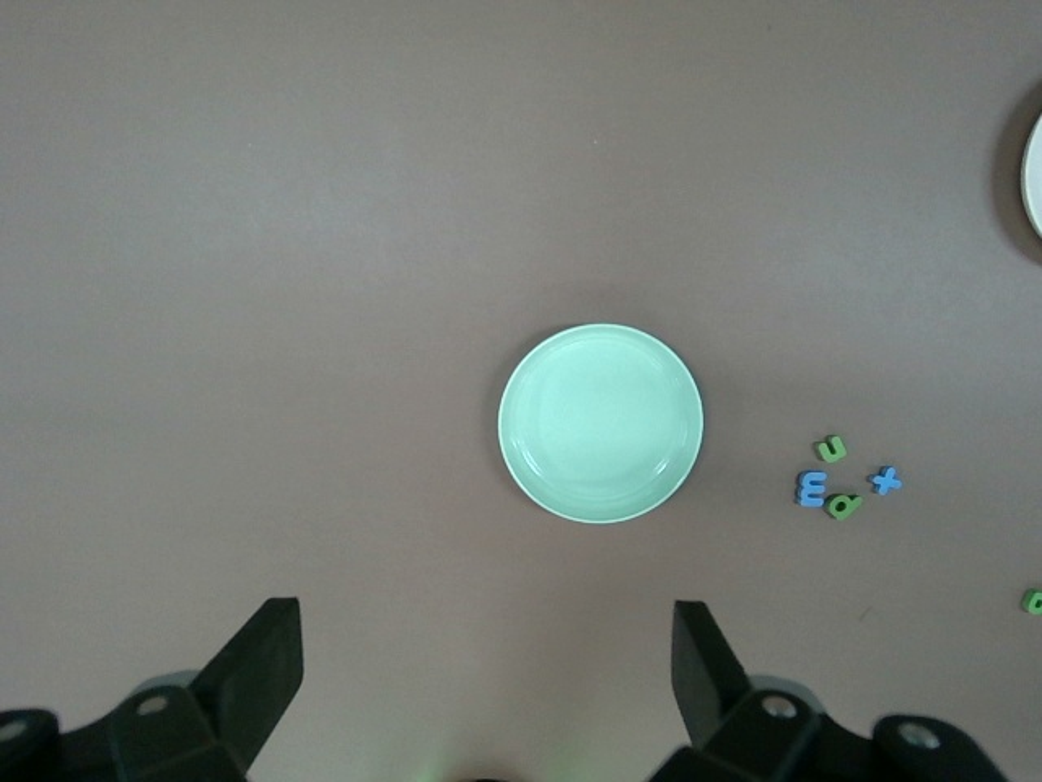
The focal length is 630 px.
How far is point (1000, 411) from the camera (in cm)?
64.1
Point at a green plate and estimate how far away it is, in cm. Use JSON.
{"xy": [603, 422], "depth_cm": 64.1}
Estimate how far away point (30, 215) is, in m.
0.613
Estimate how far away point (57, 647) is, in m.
0.694
